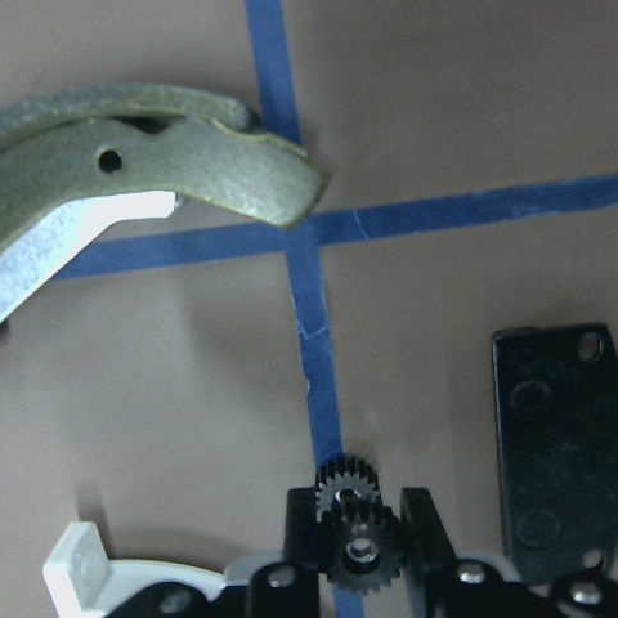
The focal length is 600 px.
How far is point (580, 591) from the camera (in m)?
0.104
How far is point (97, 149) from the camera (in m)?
0.158
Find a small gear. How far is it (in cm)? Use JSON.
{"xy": [366, 554], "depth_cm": 13.1}
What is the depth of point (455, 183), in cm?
17.8
